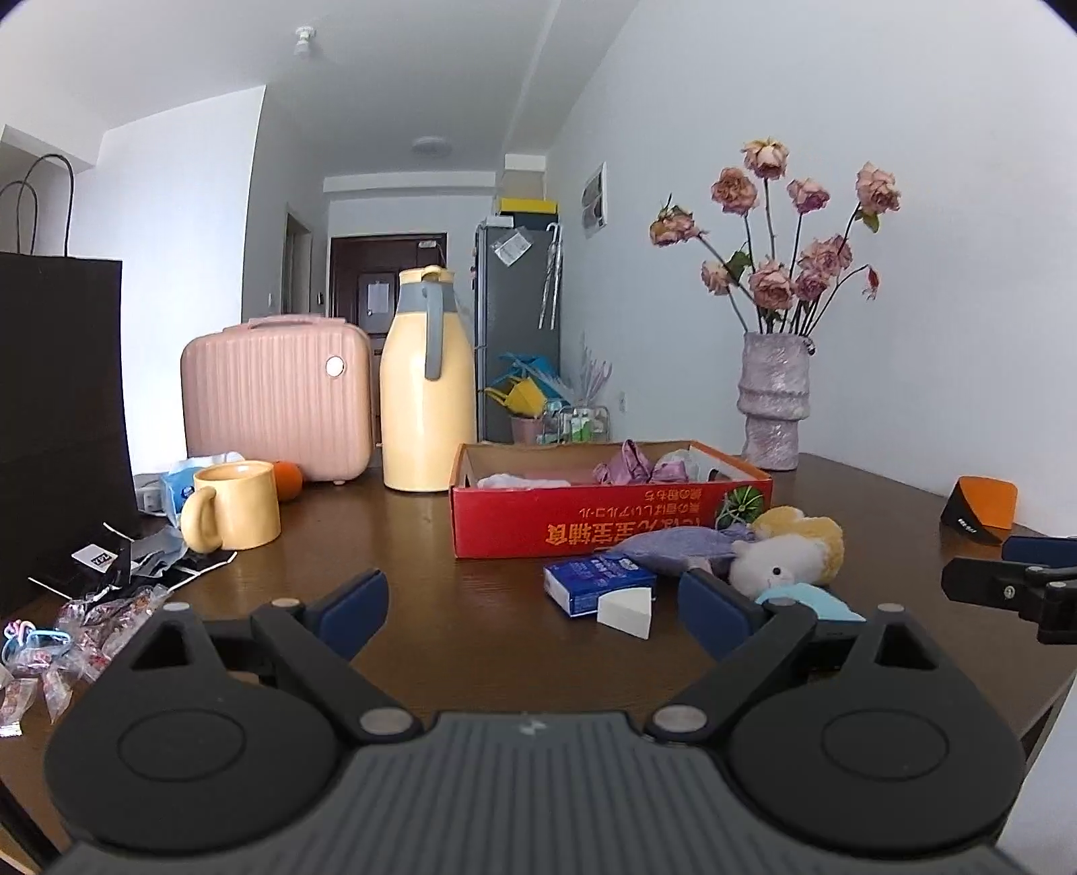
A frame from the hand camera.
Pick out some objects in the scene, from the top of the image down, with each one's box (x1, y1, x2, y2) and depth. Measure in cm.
1. gray refrigerator: [473, 225, 560, 443], 327.4 cm
2. yellow thermos jug: [380, 266, 477, 492], 66.4 cm
3. pink suitcase: [180, 315, 373, 481], 66.2 cm
4. white ceramic vase: [738, 332, 810, 471], 79.3 cm
5. red cardboard box: [450, 441, 773, 559], 47.0 cm
6. yellow mug: [180, 461, 281, 553], 44.6 cm
7. white plush toy: [728, 507, 844, 600], 36.5 cm
8. purple plush toy: [613, 523, 756, 577], 38.8 cm
9. blue box: [544, 553, 656, 617], 36.1 cm

